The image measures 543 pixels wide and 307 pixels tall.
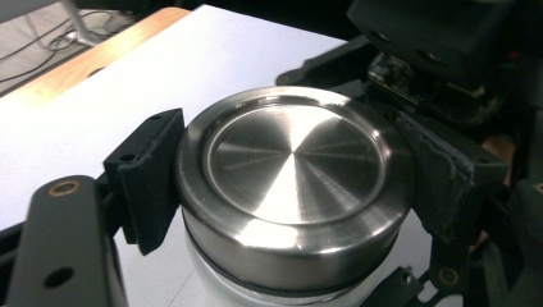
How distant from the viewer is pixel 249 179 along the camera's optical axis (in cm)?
7.9

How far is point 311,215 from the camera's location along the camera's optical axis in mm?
71

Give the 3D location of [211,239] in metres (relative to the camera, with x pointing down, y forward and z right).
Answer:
(0.022, 0.071, -0.015)

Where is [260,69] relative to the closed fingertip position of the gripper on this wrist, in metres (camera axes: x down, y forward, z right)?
(-0.124, 0.316, -0.022)

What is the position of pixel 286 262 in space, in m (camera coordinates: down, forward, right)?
(0.026, 0.066, 0.003)

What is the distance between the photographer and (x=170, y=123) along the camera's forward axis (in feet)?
0.299

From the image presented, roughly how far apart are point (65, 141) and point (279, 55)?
1.046ft

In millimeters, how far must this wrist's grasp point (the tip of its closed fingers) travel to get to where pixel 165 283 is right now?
184

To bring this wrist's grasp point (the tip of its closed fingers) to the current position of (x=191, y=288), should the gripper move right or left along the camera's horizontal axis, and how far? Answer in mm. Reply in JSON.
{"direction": "left", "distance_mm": 69}

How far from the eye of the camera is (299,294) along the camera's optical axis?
0.240 feet

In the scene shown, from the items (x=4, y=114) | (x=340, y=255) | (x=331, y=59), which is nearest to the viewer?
(x=340, y=255)

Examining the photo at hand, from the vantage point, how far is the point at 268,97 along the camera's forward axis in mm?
106

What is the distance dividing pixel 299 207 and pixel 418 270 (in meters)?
0.216

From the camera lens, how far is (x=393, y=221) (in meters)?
0.070

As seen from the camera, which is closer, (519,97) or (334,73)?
(519,97)

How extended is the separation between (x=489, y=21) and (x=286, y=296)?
0.278ft

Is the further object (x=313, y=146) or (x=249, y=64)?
(x=249, y=64)

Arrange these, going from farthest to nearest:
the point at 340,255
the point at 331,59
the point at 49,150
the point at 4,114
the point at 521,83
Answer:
the point at 4,114
the point at 49,150
the point at 331,59
the point at 521,83
the point at 340,255

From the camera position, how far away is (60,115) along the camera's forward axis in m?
0.350

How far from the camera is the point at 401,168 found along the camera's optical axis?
8.2 cm

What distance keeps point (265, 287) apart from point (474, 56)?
8.0 cm

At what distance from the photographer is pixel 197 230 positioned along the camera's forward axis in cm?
7.4

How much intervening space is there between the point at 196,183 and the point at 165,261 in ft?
0.627

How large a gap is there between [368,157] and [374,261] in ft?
0.098

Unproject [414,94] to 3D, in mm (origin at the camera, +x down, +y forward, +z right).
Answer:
(-22, 102, 53)

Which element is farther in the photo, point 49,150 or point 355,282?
point 49,150

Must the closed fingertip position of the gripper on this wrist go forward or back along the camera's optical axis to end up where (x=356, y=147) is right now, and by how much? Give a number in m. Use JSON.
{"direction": "back", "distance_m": 0.020}
